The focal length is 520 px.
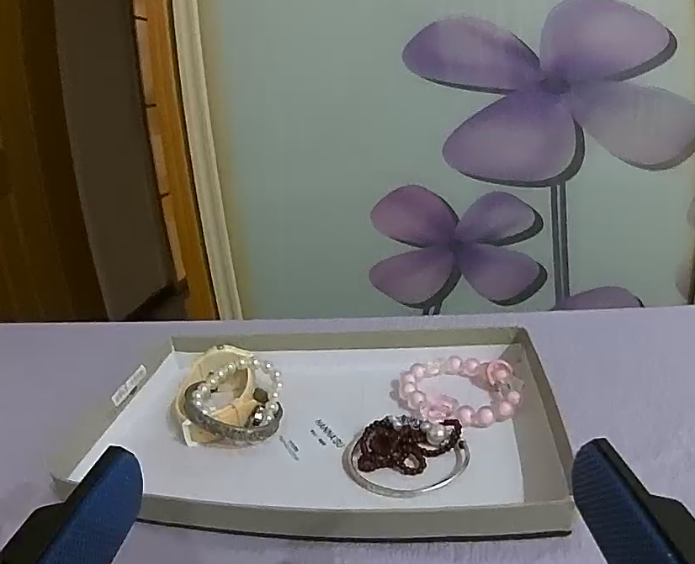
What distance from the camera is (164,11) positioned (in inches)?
27.62

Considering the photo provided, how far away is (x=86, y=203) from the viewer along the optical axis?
1970mm

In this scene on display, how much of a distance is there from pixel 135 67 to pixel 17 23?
40.82 inches

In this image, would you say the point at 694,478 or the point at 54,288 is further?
the point at 54,288

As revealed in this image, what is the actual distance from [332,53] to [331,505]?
0.645 metres

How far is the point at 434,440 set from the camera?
301 mm

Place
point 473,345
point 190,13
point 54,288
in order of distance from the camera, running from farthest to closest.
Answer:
point 54,288 > point 190,13 > point 473,345

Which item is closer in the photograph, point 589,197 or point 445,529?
point 445,529

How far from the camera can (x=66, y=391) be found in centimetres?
41.1

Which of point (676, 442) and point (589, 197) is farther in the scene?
point (589, 197)

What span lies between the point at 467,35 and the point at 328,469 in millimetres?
630

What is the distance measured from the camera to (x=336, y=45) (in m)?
0.711

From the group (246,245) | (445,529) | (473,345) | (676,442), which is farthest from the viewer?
(246,245)

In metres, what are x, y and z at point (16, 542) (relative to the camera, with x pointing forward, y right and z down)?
(0.068, -0.057, 0.044)

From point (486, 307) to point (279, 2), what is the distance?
22.82 inches

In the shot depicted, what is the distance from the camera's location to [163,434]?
340mm

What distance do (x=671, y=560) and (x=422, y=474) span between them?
0.753ft

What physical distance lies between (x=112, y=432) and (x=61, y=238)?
1.682 m

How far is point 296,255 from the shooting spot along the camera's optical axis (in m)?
0.843

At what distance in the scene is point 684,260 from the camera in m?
0.733

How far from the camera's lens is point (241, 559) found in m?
0.232

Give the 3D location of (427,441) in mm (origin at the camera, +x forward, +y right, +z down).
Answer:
(305, 49, 98)

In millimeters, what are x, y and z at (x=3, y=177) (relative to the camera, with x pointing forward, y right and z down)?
(1405, -1124, -349)
